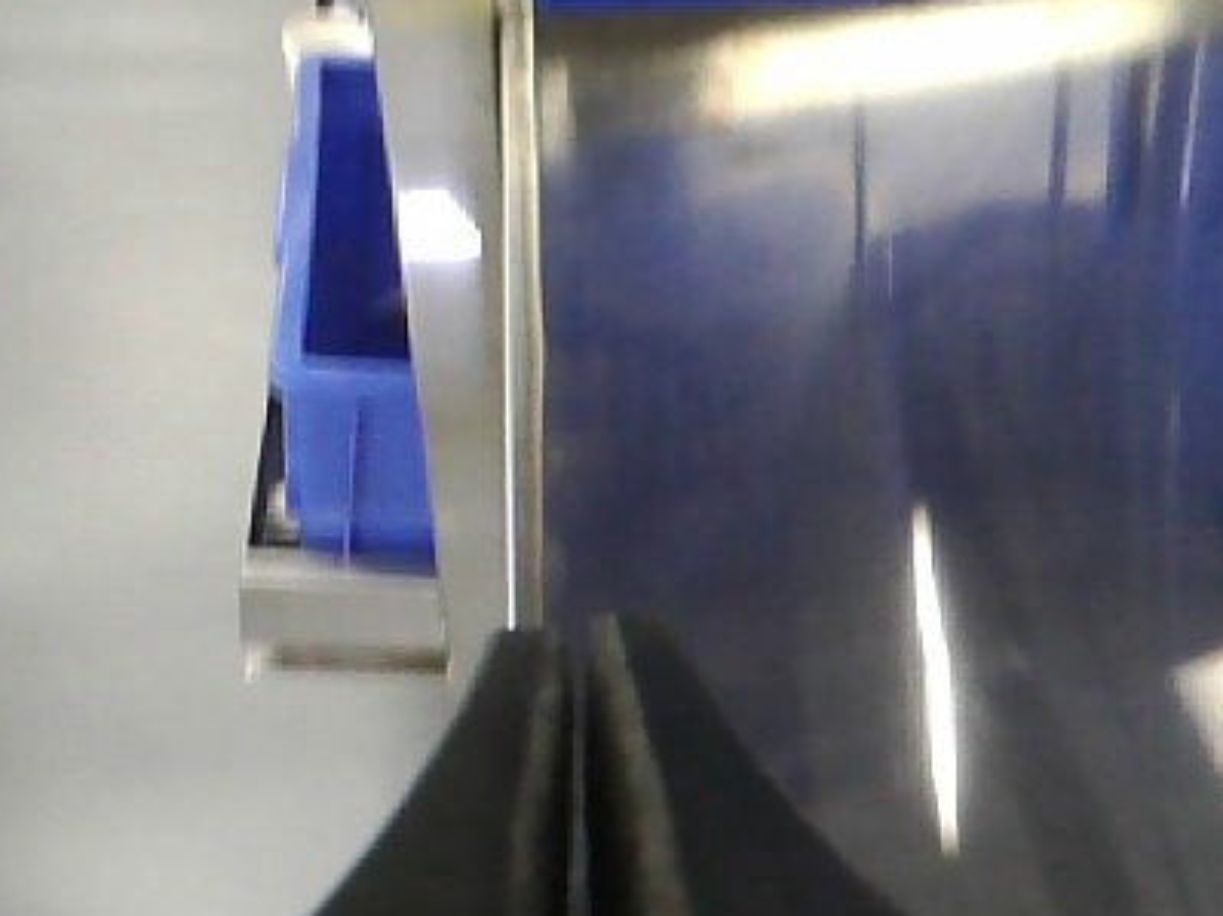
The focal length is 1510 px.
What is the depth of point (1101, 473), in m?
0.397
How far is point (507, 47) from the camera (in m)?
0.563
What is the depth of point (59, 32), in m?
1.944
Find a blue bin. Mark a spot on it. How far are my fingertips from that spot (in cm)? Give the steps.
Where the fingertips would meet: at (574, 726), depth ≈ 12.0 cm
Blue bin: at (360, 473), depth ≈ 91.7 cm
Forward = object depth - fingertip depth = 91.7 - 12.0 = 79.7 cm
Right of the fingertips ≈ -12.8 cm
Down from the fingertips ≈ 4.5 cm
Straight-line distance = √(forward² + right² + down²) = √(79.7² + (-12.8)² + 4.5²) = 80.8 cm
